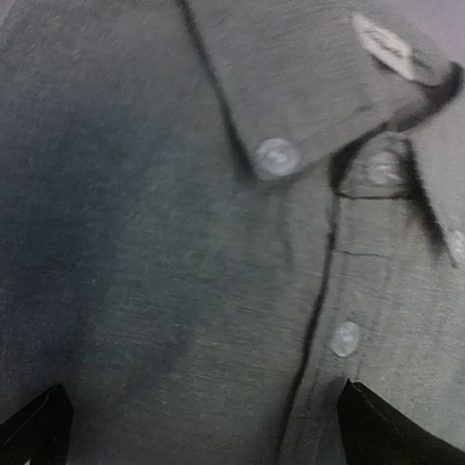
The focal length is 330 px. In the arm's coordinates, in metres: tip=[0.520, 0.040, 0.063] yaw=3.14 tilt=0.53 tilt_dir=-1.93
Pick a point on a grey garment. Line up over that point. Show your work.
Grey garment: at (119, 261)
Going straight down, the gripper lands at: (202, 403)
Offset right in the picture ≈ -0.024 m
Offset up in the picture ≈ 0.048 m
Picture right, in the arm's axes = (cos(yaw), sin(yaw)) = (cos(3.14), sin(3.14)) = (-1.000, 0.002)
Picture up, in the arm's axes = (-sin(yaw), cos(yaw)) = (-0.002, -1.000)
Move = offset right × picture right + offset up × picture up = -0.024 × (-1.000, 0.002) + 0.048 × (-0.002, -1.000) = (0.024, -0.048) m
New position = tip + move = (0.520, 0.040) + (0.024, -0.048) = (0.544, -0.008) m
Distance to move = √(0.024² + (-0.048)²) = 0.054 m
Lined up already (within 0.02 m)? 0.054 ≥ 0.02, so no
